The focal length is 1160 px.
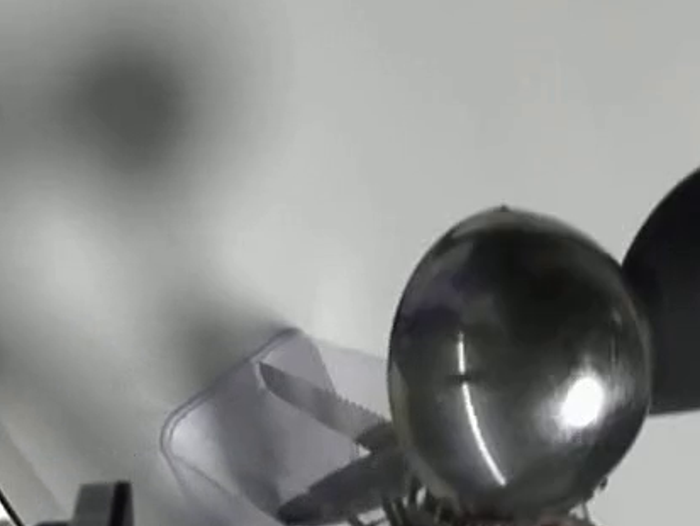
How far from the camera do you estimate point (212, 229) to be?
0.53 meters

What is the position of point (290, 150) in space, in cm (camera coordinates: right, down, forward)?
(-2.9, -5.2, 55.3)

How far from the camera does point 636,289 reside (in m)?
0.36

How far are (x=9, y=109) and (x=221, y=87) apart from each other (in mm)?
100

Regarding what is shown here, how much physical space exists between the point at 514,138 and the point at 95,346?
260 mm

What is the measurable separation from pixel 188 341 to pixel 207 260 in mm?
39

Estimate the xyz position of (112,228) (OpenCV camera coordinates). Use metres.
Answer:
(-0.104, -0.015, 0.503)

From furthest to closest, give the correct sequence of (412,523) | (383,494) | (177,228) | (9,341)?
(177,228), (9,341), (383,494), (412,523)

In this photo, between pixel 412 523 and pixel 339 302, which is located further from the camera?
pixel 339 302

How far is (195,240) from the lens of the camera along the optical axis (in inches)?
20.88

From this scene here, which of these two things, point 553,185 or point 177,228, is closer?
point 177,228

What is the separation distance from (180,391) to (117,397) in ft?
0.11

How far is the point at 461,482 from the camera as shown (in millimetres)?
322

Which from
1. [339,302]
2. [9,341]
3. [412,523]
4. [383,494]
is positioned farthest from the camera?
[339,302]

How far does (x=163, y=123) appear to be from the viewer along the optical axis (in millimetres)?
510

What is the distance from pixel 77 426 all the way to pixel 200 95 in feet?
0.52

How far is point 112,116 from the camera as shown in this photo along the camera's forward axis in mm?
495

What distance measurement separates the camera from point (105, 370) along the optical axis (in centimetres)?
51.3

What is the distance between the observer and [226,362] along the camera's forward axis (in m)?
0.55

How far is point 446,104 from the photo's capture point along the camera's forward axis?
0.61m

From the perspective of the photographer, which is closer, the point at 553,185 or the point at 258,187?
the point at 258,187

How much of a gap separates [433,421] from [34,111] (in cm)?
24.3

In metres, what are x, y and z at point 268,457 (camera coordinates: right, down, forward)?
(-0.037, 0.088, 0.521)
